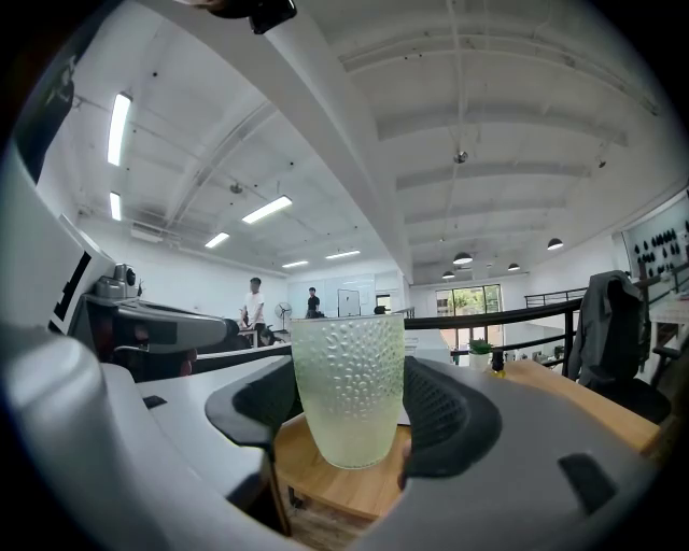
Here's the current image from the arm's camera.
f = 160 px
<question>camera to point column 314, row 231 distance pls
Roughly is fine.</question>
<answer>Somewhere near 596 cm.</answer>
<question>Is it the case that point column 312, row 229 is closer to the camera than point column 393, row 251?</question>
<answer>no</answer>
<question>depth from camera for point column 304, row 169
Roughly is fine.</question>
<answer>It's 312 cm away.</answer>
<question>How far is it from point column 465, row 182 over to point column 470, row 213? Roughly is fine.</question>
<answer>I get 132 cm.</answer>
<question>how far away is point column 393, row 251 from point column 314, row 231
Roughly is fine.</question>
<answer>I get 346 cm.</answer>
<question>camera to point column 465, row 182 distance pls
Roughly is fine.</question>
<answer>Maybe 326 cm.</answer>
